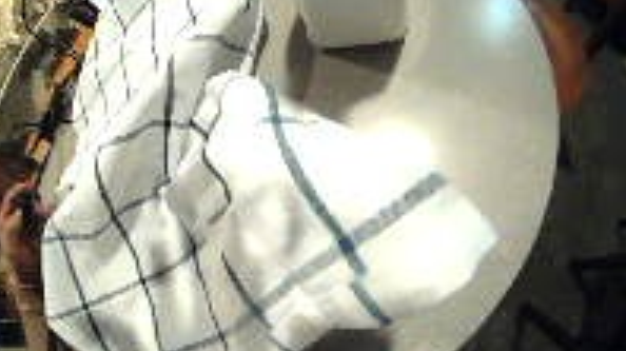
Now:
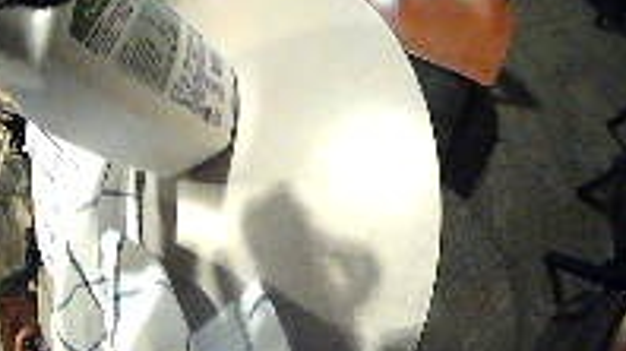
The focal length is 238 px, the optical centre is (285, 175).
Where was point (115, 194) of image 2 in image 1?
[228, 47]
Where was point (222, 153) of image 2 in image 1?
[382, 46]
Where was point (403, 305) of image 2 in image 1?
[523, 224]
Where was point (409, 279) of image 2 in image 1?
[531, 204]
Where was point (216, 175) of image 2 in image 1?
[377, 59]
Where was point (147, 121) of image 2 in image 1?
out of view
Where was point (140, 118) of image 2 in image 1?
out of view
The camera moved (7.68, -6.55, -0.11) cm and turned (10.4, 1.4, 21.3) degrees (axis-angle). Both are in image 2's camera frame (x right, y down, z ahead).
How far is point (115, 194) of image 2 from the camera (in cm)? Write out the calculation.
Match in image 1: (228, 47)
Lens distortion: too large to triangulate
Depth ≈ 18.0 cm
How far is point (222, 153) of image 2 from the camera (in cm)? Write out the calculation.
Match in image 1: (382, 46)
Lens distortion: too large to triangulate
Depth ≈ 16.7 cm
